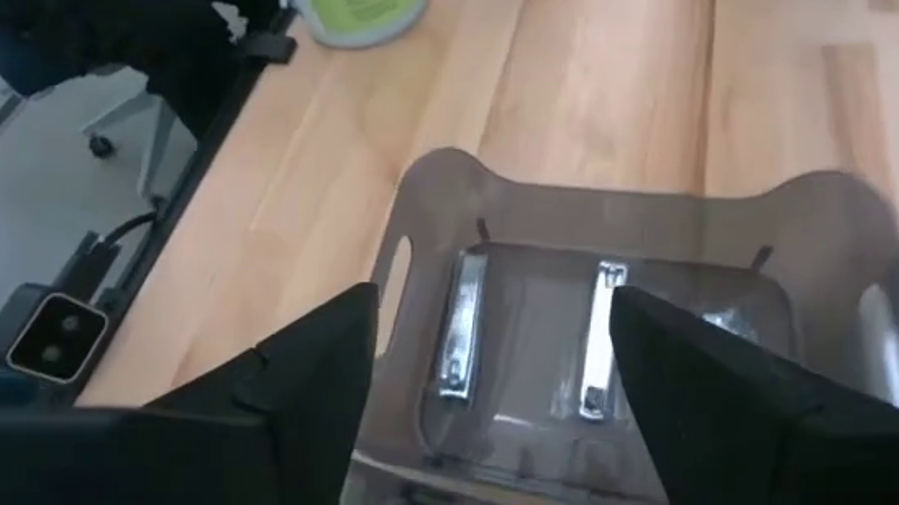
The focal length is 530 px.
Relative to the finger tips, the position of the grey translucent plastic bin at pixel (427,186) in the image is higher.
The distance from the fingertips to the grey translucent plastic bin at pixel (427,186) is 15.5 centimeters.
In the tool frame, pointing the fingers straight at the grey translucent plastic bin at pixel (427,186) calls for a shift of 2.4 centimeters to the left and 2.2 centimeters down.
